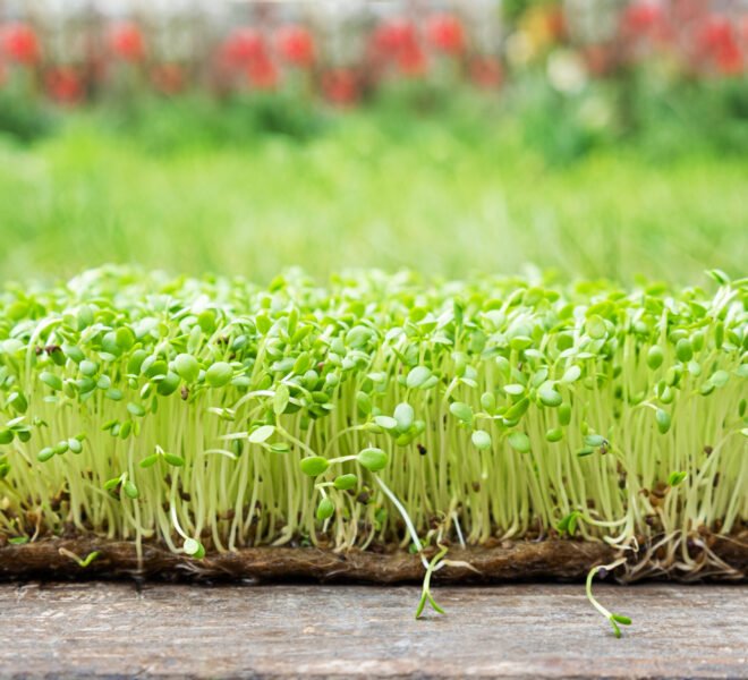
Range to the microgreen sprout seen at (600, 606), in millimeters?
279
